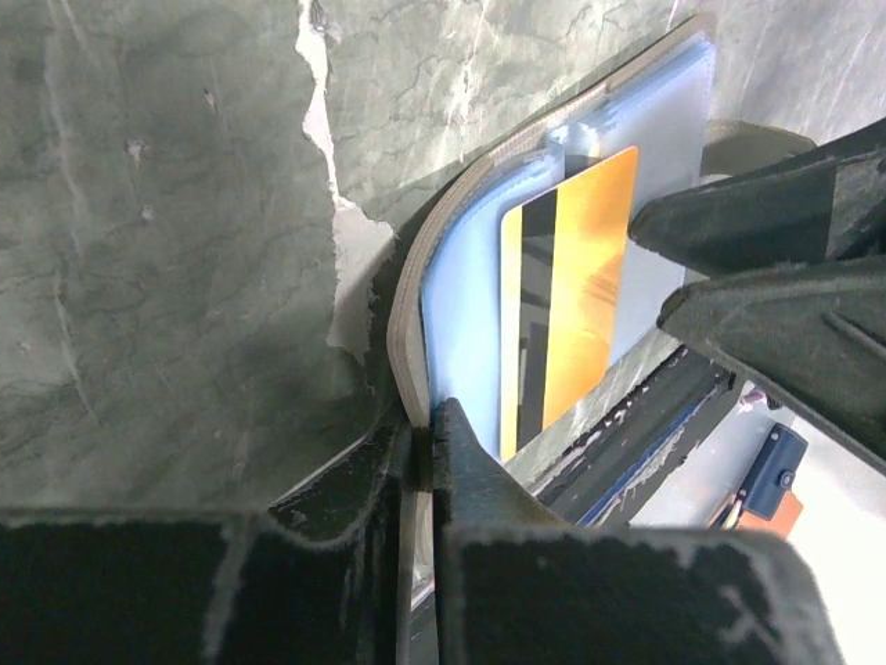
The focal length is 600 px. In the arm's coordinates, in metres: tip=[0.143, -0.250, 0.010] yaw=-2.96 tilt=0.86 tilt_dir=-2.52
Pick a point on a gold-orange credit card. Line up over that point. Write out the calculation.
Gold-orange credit card: at (564, 232)
Going straight down, the gripper lands at: (407, 392)
Offset right in the image: about 0.048 m
Offset up in the image: about 0.033 m
Image right, in the arm's axes = (cos(yaw), sin(yaw)) = (cos(-2.96), sin(-2.96)) = (-0.984, -0.181)
Image up, in the arm's axes = (-sin(yaw), cos(yaw)) = (0.181, -0.984)
Move = offset right * image right + offset up * image up = 0.048 * (-0.984, -0.181) + 0.033 * (0.181, -0.984) = (-0.041, -0.041) m
New position = tip + move = (0.143, -0.250) + (-0.041, -0.041) = (0.102, -0.291) m
Length of the move = sqrt((-0.041)^2 + (-0.041)^2) = 0.058 m
Lined up already (within 0.02 m)? 0.058 >= 0.02, so no
